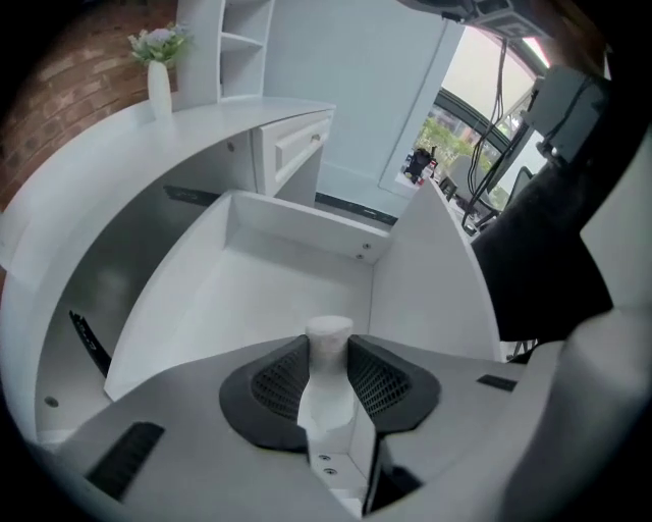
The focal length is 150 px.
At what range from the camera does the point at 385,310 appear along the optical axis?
19.7cm

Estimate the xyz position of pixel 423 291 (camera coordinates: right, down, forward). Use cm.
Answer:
(9.7, 3.1, 13.6)

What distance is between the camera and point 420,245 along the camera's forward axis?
6.39 inches

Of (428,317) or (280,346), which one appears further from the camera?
(428,317)

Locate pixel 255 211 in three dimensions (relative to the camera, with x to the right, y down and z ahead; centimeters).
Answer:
(-12.2, -8.4, 24.7)

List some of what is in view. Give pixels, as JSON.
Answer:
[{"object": "white table", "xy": [122, 153]}]

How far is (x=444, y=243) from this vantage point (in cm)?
12.3

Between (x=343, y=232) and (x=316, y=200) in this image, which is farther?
(x=316, y=200)

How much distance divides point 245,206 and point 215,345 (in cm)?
22.3

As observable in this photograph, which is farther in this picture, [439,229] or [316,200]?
[316,200]

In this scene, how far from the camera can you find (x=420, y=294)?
0.14 metres

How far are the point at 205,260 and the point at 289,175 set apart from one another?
0.880 ft

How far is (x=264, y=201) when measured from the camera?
22.7 centimetres

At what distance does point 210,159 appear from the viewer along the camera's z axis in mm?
203

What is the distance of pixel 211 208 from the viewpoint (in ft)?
0.65

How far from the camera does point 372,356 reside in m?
0.08

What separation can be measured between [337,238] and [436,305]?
180 mm

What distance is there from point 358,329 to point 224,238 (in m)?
0.27
